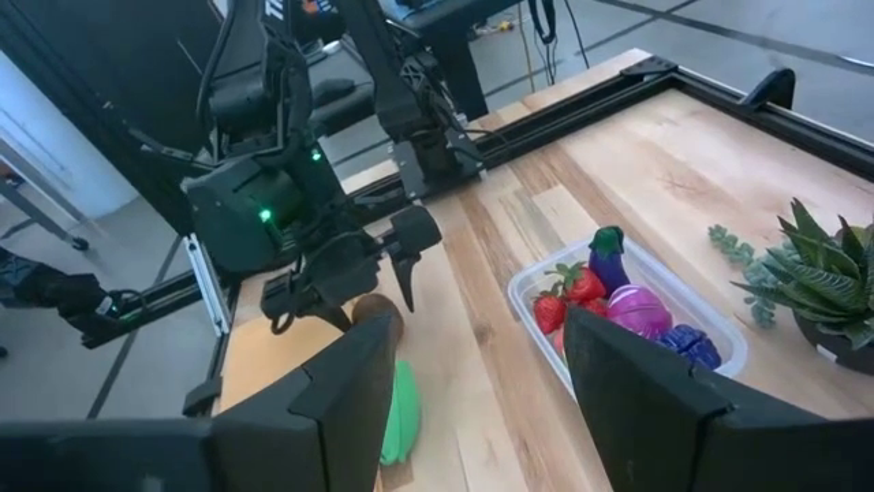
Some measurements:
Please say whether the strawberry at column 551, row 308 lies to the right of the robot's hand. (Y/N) Y
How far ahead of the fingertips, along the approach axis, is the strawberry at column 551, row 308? 0.254 m
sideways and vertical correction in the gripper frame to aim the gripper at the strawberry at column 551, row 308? right 0.088 m / down 0.131 m
